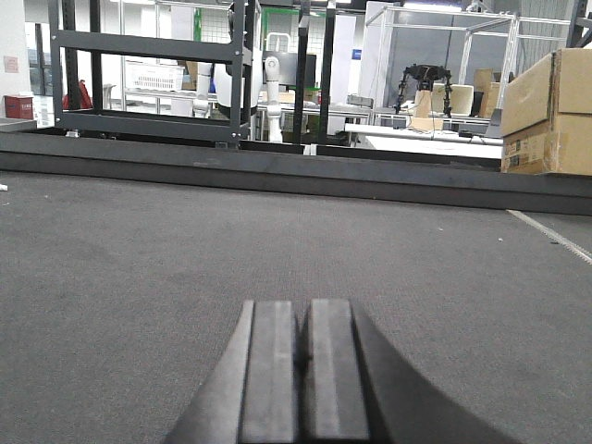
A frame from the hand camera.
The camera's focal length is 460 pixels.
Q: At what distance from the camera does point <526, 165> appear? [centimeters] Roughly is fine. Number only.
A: 107
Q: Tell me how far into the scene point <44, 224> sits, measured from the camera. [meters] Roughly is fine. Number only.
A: 0.69
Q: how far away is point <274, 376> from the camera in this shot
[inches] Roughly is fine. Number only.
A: 3
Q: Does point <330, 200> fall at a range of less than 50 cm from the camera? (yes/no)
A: No.
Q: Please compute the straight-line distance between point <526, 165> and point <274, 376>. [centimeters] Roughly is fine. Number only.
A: 113
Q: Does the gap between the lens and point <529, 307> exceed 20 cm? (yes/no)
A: Yes.
